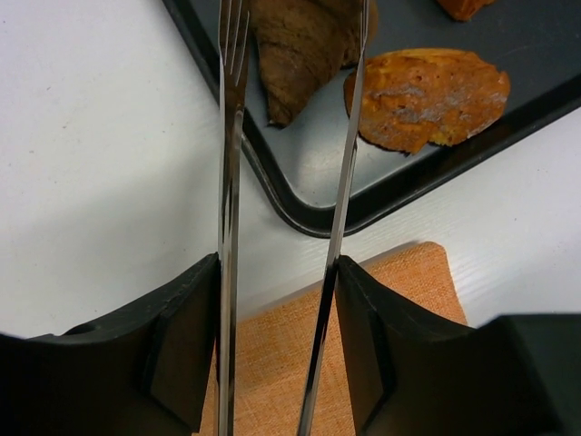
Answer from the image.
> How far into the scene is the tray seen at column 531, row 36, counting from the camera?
About 23.8 centimetres.
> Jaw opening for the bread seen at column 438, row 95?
About 5.4 centimetres.
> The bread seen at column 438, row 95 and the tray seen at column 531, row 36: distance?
About 10.2 centimetres.
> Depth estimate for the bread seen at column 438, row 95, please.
About 20.0 centimetres.
